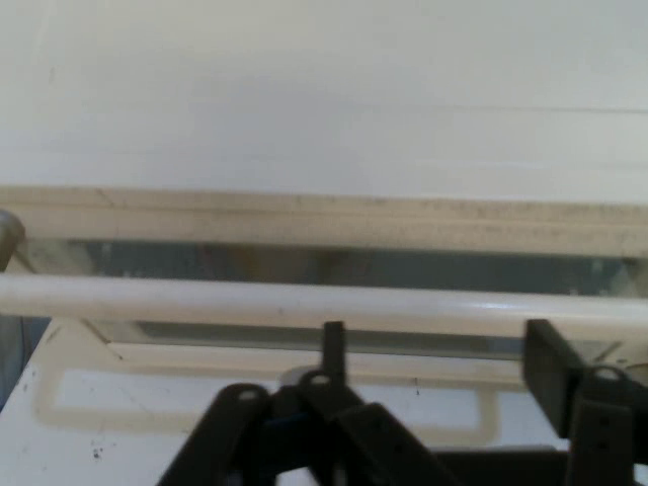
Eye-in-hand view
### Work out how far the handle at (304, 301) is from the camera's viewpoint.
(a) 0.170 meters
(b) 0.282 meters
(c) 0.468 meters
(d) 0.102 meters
b

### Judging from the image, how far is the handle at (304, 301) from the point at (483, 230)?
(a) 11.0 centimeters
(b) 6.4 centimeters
a

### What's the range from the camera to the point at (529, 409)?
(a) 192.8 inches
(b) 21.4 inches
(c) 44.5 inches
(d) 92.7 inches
b

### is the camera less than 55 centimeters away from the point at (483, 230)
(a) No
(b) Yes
b

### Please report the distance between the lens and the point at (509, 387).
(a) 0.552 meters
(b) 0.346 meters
a

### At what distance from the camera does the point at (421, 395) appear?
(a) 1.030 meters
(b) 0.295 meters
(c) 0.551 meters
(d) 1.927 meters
c

